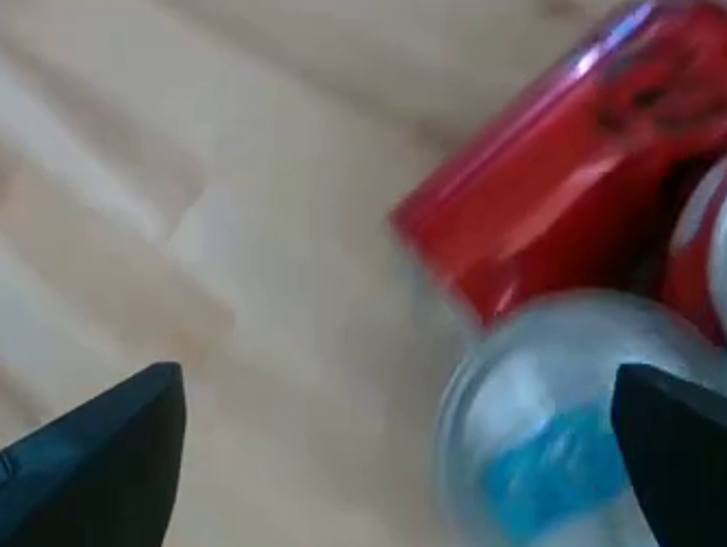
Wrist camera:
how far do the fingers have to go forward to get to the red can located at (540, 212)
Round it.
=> Around 10 centimetres
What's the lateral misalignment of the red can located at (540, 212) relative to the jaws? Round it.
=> 4 centimetres right
